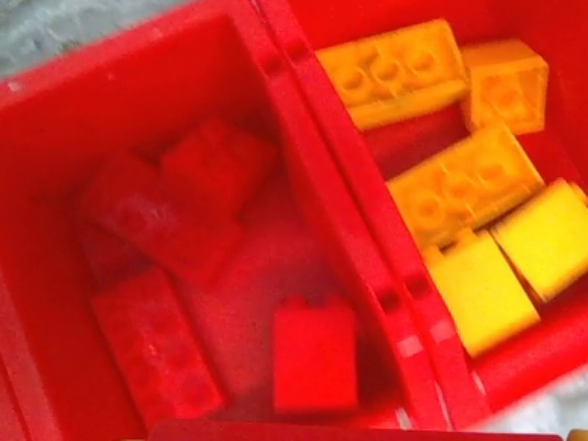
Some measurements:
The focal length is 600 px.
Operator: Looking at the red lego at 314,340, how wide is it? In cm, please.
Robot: About 3.1 cm.
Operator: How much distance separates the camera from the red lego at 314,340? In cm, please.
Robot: 22.8 cm, roughly.
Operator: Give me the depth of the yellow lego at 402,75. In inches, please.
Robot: The depth is 10.1 in.
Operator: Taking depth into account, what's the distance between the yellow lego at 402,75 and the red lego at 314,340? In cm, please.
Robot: About 11.9 cm apart.
